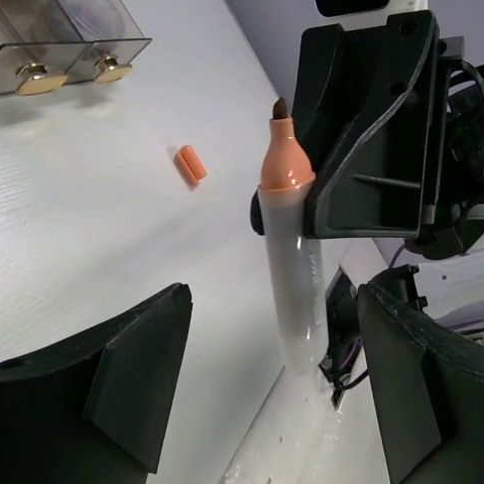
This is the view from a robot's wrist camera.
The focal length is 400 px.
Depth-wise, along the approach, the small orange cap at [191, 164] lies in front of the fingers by 10.6 inches.
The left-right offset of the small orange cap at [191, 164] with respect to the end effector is 4.0 inches to the left.
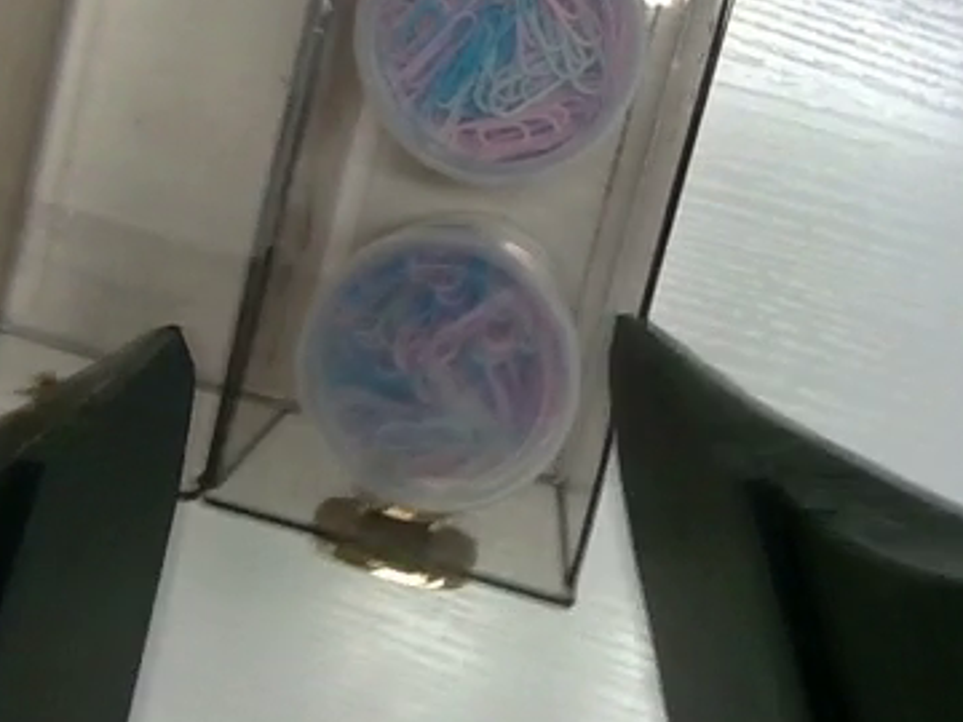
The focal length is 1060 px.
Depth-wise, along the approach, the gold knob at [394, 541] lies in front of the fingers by 0.5 inches.
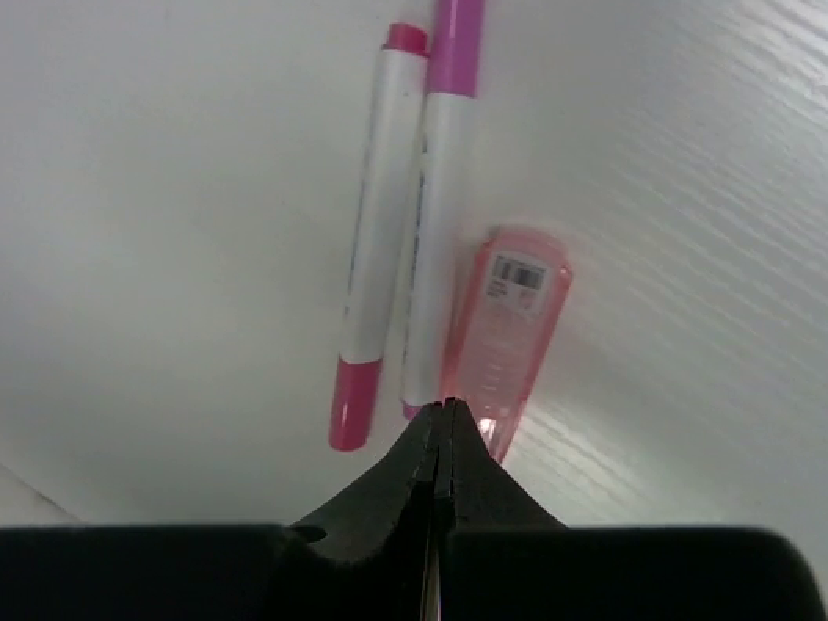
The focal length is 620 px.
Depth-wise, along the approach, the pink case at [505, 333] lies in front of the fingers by 1.1 inches.
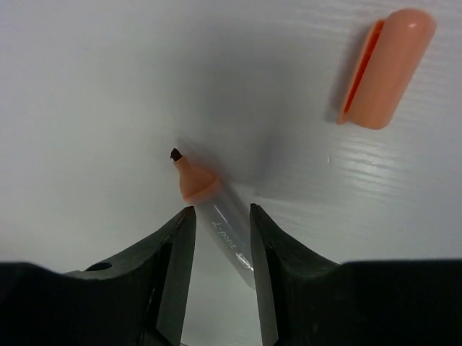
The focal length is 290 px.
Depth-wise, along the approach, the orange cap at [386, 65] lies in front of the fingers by 0.5 inches.
